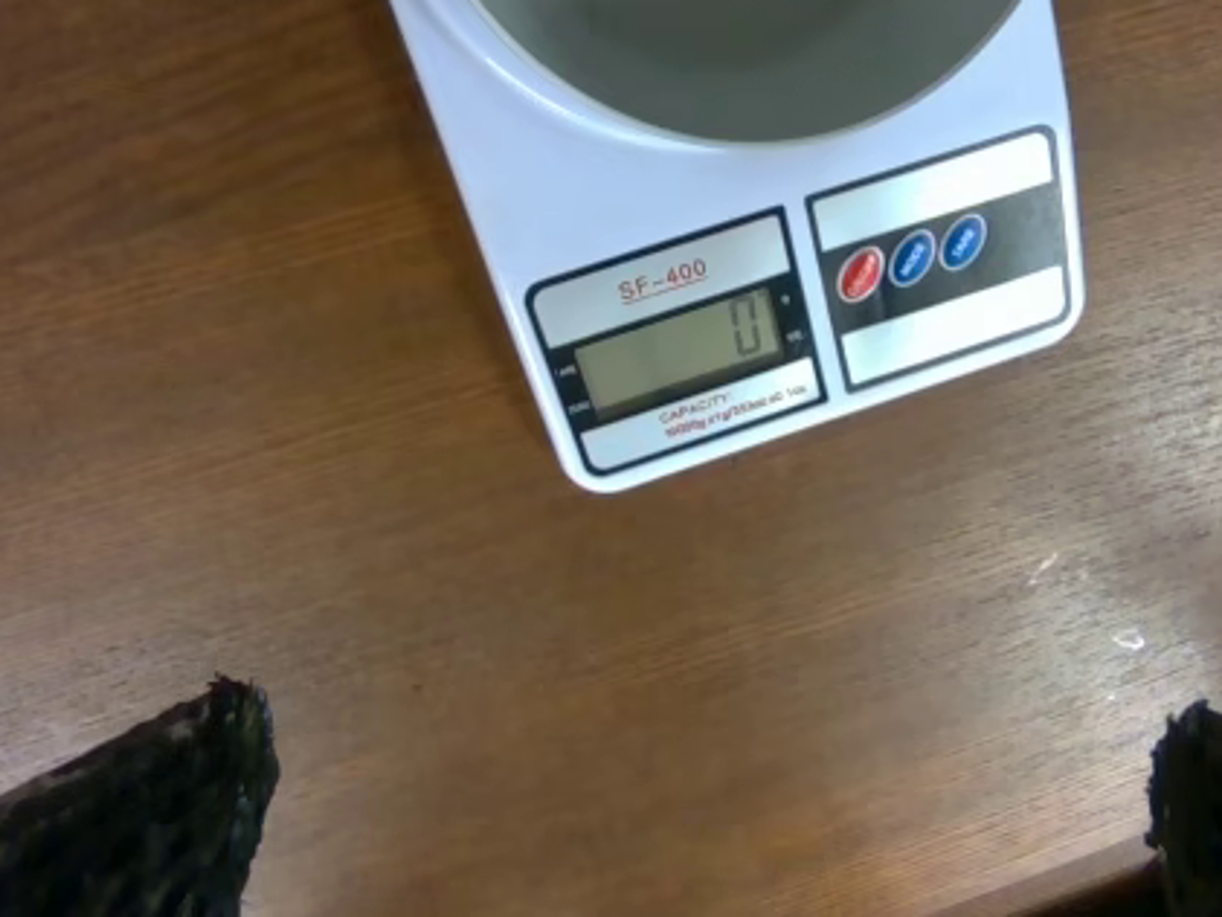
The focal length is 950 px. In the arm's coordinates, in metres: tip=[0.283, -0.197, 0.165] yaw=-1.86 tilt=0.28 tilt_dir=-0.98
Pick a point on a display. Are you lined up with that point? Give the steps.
Display: pixel (660, 361)
Spot straight below the gripper: (618, 406)
Error right in the image ≈ 0.011 m
Error up in the image ≈ 0.013 m
Image right, in the arm's axes = (cos(yaw), sin(yaw)) = (cos(-1.86), sin(-1.86)) = (-0.285, -0.958)
Image up, in the arm's axes = (-sin(yaw), cos(yaw)) = (0.958, -0.285)
Move = error right * image right + error up * image up = 0.011 * (-0.285, -0.958) + 0.013 * (0.958, -0.285) = (0.009, -0.014) m
Goal = tip + move = (0.283, -0.197) + (0.009, -0.014) = (0.292, -0.211) m
Length of the move = sqrt(0.009^2 + (-0.014)^2) = 0.017 m
Lined up (within 0.02 m)? 0.017 < 0.02, so yes
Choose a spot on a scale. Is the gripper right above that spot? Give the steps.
Scale: pixel (744, 73)
Spot straight below the gripper: (618, 406)
Error right in the image ≈ 0.025 m
Error up in the image ≈ 0.080 m
Image right, in the arm's axes = (cos(yaw), sin(yaw)) = (cos(-1.86), sin(-1.86)) = (-0.285, -0.958)
Image up, in the arm's axes = (-sin(yaw), cos(yaw)) = (0.958, -0.285)
Move = error right * image right + error up * image up = 0.025 * (-0.285, -0.958) + 0.080 * (0.958, -0.285) = (0.070, -0.047) m
Goal = tip + move = (0.283, -0.197) + (0.070, -0.047) = (0.353, -0.244) m
Length of the move = sqrt(0.070^2 + (-0.047)^2) = 0.084 m
Lined up (within 0.02 m)? 0.084 >= 0.02, so no
